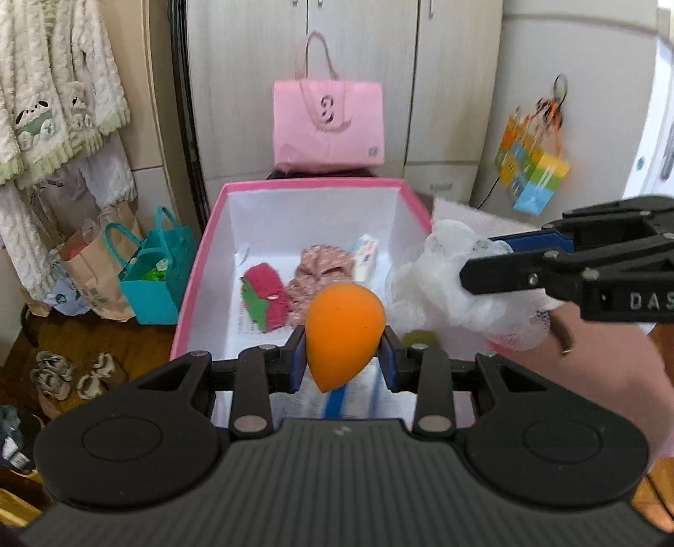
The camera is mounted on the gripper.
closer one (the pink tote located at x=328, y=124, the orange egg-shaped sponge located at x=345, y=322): the orange egg-shaped sponge
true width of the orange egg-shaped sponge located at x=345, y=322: 3 centimetres
